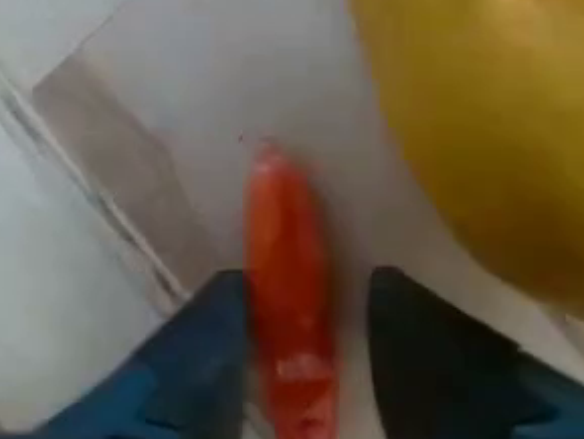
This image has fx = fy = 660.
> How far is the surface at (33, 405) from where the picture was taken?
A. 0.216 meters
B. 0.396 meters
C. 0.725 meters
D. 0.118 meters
D
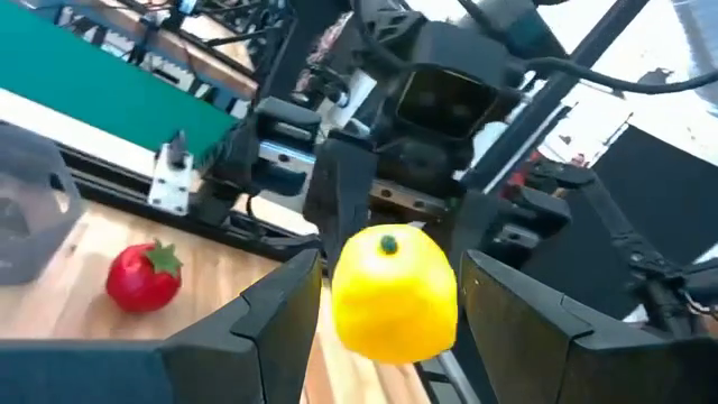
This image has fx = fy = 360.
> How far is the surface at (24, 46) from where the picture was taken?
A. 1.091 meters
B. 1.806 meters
A
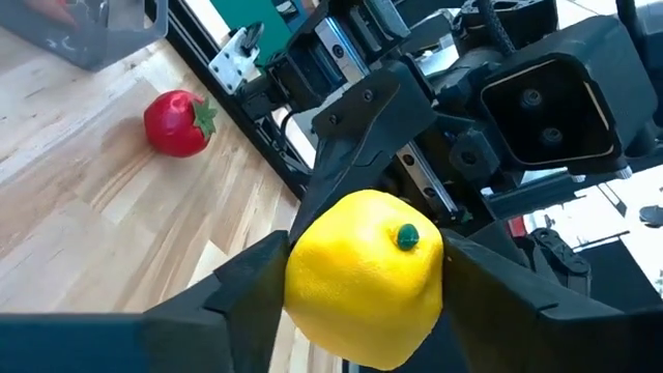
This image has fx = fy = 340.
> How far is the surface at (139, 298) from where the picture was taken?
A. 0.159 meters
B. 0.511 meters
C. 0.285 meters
C
